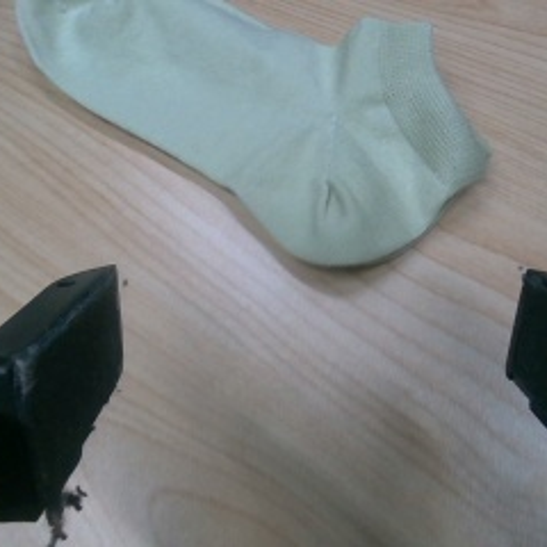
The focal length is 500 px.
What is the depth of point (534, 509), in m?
0.114
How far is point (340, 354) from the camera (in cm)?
13.7
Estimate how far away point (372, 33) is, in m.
0.173
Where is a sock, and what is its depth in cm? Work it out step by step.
Pixel: (324, 128)
Edges: (95, 112), (487, 158)
Span in pixels = √((487 - 95)² + (158 - 112)²) = 395 px
Actual span ≈ 14.2 cm
Distance = focal length · actual span / span in pixels = 500 · 14.2 / 395 = 18.0 cm
